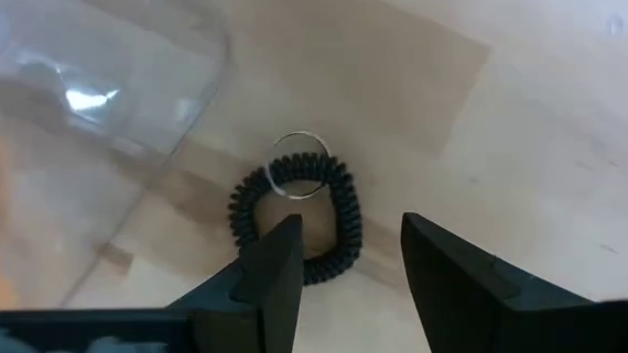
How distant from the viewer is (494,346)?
6.0 cm

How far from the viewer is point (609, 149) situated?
120 millimetres

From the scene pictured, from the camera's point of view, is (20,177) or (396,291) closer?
(396,291)

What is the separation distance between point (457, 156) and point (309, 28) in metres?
0.073

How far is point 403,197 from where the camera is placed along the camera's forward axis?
13.4 centimetres

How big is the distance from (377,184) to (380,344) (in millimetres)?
65

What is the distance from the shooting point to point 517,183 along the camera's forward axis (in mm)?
127

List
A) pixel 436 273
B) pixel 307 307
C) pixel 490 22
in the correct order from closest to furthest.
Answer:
pixel 436 273
pixel 490 22
pixel 307 307

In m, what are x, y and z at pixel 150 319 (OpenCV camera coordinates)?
(-0.016, 0.014, 0.035)

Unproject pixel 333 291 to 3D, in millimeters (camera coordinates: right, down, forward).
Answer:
(8, 46, 143)

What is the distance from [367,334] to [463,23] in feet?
0.404

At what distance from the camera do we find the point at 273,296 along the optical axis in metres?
0.066

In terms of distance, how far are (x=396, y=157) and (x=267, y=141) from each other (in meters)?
0.050

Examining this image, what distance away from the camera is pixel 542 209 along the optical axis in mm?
126

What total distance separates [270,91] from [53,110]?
0.095 meters

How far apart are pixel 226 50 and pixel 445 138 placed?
3.53 inches

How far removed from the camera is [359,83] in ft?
0.433

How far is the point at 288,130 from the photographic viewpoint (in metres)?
0.138

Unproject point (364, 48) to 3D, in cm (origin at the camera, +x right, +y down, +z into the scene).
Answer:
(1.8, -4.7, 13.0)

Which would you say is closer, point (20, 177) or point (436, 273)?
point (436, 273)

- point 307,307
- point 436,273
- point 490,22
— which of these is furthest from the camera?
point 307,307

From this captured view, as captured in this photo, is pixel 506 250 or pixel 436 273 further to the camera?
pixel 506 250

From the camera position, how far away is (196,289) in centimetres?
6.3
